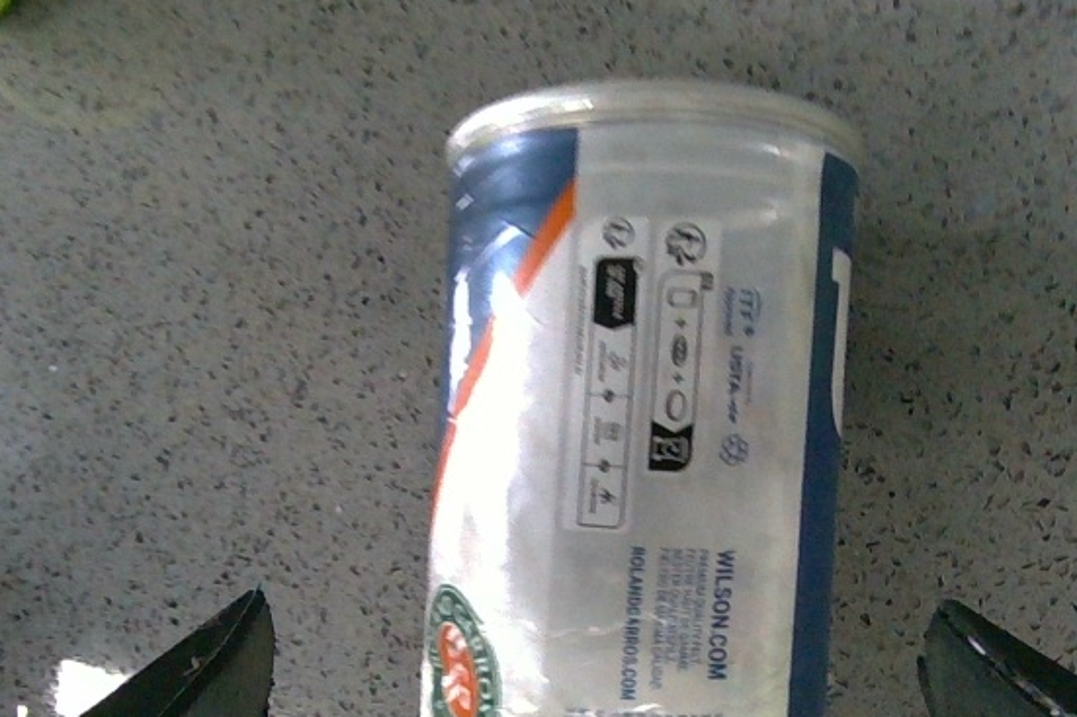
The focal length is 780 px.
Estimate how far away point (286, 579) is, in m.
0.21
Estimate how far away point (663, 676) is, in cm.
11.2
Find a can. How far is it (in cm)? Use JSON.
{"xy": [628, 610], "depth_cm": 11.2}
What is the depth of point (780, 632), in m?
0.12
